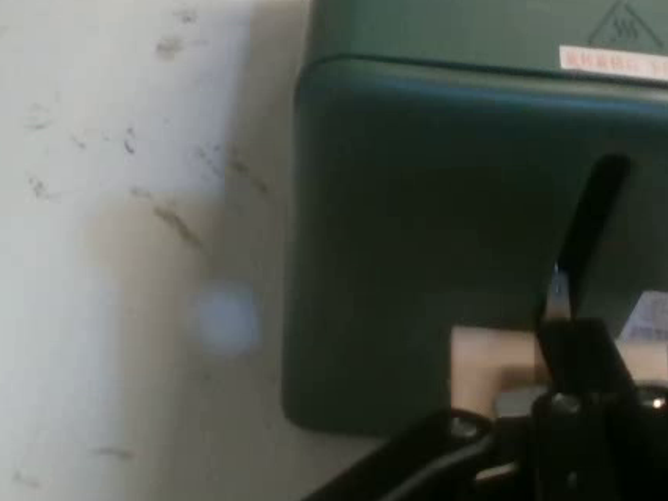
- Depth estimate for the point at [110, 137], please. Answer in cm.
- Around 36.7 centimeters.
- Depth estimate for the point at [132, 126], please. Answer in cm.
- Around 37.0 centimeters.
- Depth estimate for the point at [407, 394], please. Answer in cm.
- Around 26.8 centimeters.
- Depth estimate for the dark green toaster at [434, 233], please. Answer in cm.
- Around 20.5 centimeters.
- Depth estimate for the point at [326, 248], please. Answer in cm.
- Around 21.5 centimeters.
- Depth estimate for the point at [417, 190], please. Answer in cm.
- Around 19.4 centimeters.
